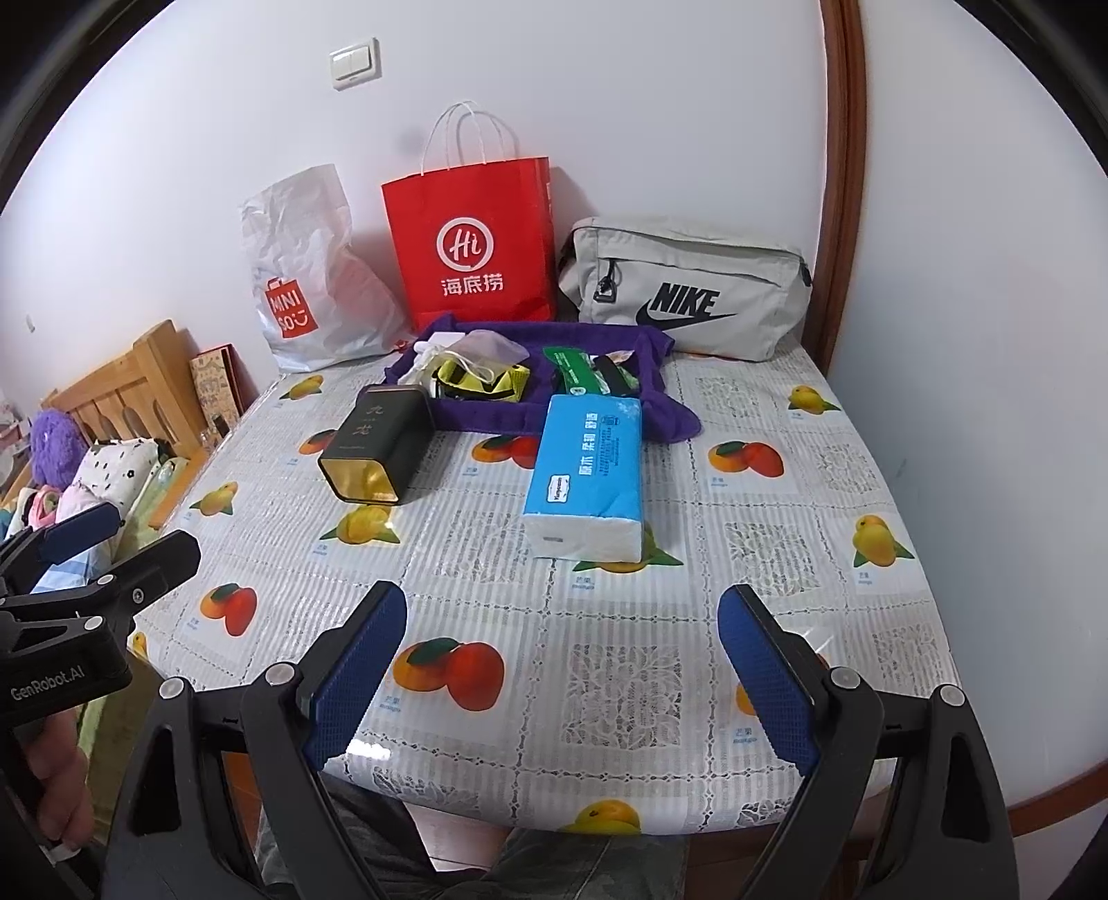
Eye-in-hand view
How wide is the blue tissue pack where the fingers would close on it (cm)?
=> 8.4cm
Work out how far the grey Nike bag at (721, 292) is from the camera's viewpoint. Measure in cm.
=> 51.9cm
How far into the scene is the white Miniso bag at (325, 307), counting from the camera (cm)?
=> 52.1cm
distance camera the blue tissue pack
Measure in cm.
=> 30.7cm
